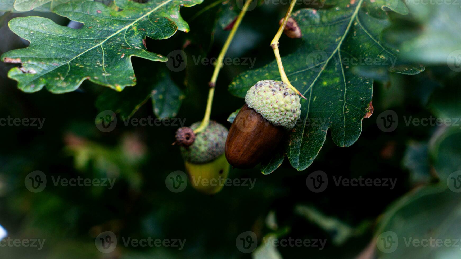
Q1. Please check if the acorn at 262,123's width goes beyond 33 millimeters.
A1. No.

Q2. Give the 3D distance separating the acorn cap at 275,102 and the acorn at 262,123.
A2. 0.7 centimeters.

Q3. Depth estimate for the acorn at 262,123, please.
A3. 12.7 centimeters.

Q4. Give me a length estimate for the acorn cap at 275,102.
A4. 1.7 centimeters.

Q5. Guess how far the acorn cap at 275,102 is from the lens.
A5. 12.6 centimeters.

